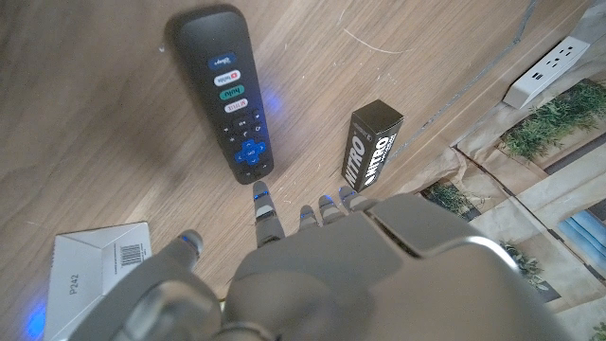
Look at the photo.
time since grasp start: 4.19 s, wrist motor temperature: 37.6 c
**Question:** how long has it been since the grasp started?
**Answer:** it's been 4.19 s since the grasp started.

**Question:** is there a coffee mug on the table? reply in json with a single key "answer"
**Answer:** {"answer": "no"}

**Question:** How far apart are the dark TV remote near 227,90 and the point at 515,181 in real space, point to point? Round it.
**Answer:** 27 inches

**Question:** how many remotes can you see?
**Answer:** just one

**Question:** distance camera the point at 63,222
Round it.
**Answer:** 6 inches

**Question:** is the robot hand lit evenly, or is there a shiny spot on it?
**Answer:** there's a bright shiny highlight on the hand, so it isn't lit evenly.

